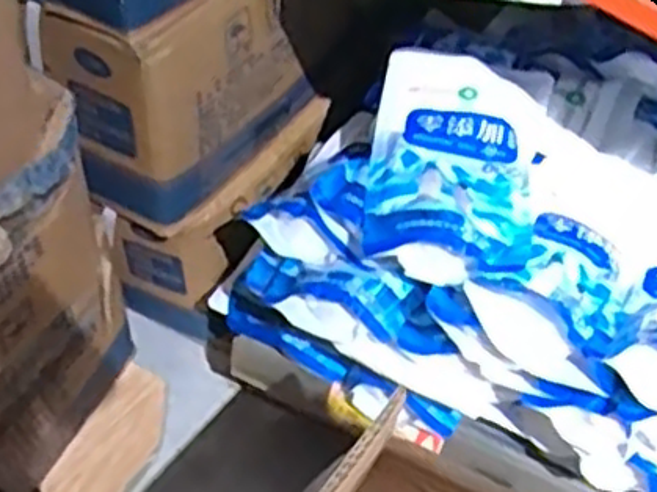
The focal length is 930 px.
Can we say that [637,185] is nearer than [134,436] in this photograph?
Yes

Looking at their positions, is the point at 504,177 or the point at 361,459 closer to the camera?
the point at 361,459

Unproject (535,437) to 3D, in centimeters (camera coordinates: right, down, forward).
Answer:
(14.5, 13.4, 65.2)

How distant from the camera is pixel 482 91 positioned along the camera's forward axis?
65.3 centimetres

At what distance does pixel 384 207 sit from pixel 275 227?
102 mm

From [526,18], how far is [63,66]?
0.39 metres

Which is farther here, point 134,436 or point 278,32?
point 134,436

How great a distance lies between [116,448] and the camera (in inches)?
31.73

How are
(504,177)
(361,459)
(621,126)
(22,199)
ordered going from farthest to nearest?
(621,126) > (504,177) > (22,199) > (361,459)

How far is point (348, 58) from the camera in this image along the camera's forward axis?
0.88 metres

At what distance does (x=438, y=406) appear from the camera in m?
0.68

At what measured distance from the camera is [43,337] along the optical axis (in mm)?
697

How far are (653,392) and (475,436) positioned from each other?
18.5 centimetres

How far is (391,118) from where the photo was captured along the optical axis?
641 millimetres

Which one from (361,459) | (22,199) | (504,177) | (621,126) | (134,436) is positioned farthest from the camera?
(134,436)

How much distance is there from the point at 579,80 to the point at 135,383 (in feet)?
1.52

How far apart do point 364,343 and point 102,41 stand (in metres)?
0.27

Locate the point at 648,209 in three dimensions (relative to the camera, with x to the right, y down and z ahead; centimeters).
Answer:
(22.6, -2.6, 65.7)

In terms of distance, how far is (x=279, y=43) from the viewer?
2.389 feet

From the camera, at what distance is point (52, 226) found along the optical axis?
612 millimetres

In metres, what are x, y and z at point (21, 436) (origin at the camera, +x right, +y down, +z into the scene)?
(-0.236, 0.146, 0.719)

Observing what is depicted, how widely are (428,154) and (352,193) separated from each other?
0.189 feet

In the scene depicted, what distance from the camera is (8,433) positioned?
701mm
